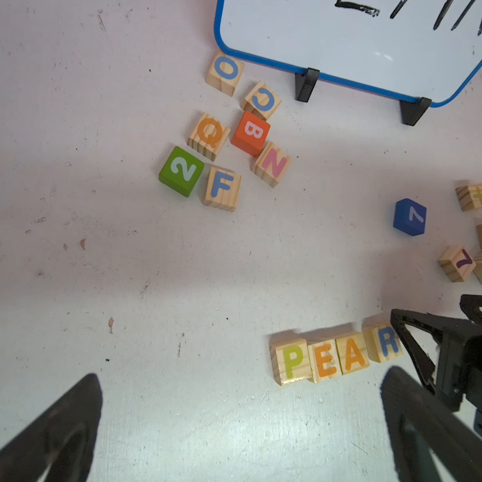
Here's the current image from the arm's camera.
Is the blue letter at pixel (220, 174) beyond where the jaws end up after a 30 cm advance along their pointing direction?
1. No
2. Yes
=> 1.
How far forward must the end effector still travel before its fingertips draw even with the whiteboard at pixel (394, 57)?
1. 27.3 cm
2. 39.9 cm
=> 1.
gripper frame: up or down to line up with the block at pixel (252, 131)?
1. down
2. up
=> 2.
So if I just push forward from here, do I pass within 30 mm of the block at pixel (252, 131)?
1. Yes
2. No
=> 2.
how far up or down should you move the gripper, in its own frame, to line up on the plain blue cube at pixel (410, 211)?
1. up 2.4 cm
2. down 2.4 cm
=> 2.
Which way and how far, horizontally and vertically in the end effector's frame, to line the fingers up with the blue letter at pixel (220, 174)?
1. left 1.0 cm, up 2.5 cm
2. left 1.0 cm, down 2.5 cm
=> 1.
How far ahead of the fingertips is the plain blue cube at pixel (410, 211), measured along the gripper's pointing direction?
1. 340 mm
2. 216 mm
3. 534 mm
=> 2.
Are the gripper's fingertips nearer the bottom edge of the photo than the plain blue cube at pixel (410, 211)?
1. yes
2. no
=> 1.
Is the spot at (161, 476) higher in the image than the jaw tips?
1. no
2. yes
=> 1.
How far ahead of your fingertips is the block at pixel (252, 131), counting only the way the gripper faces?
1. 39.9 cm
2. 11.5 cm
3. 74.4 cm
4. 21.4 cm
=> 4.
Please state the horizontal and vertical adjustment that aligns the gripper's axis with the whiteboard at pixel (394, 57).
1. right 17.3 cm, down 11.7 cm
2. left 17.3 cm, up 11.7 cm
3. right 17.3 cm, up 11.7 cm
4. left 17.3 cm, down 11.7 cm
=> 3.
